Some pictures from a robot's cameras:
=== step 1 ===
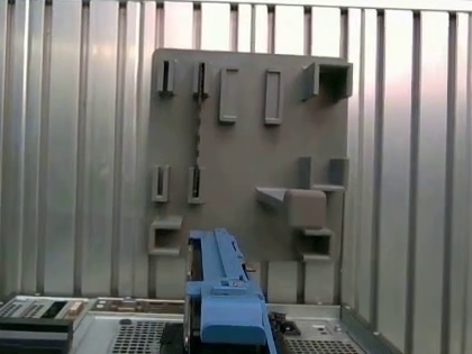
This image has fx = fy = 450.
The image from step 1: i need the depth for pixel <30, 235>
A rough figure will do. Approximately 45 cm.
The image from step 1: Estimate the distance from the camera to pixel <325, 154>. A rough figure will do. Approximately 48 cm.
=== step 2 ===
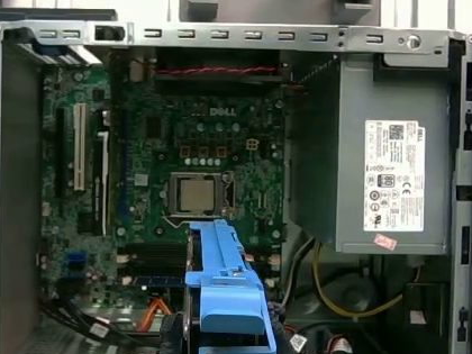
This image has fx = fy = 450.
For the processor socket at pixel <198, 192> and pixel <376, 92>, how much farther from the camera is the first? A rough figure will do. Approximately 13 cm.
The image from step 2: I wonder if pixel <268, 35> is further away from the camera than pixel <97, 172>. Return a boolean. False
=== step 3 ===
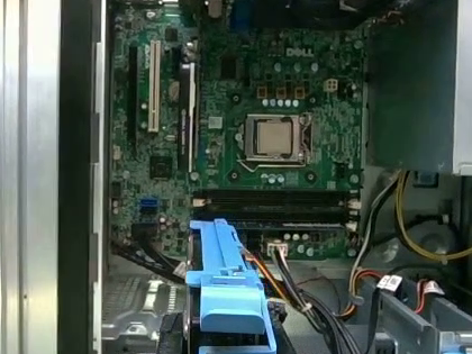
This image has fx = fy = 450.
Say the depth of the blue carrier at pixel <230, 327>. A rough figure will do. Approximately 13 cm.
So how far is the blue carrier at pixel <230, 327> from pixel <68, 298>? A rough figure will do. Approximately 18 cm.
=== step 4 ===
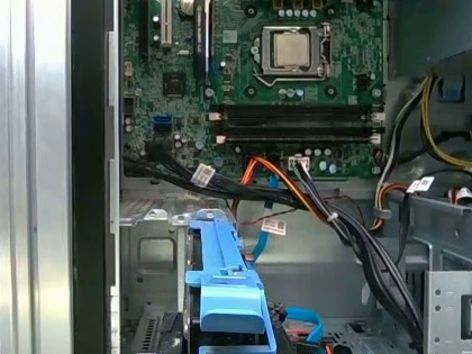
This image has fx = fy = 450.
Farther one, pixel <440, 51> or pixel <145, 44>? Pixel <145, 44>.
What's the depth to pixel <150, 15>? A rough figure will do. Approximately 40 cm.
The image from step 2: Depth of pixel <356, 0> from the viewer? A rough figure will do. Approximately 45 cm.
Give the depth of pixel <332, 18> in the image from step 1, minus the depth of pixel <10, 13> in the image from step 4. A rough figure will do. 7 cm.
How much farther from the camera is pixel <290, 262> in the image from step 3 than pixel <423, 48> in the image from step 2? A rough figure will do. 15 cm.
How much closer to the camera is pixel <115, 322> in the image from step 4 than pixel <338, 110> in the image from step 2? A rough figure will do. 5 cm.
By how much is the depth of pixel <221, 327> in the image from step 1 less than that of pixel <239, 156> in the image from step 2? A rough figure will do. 33 cm.
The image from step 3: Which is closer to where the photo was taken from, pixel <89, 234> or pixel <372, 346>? Pixel <89, 234>.
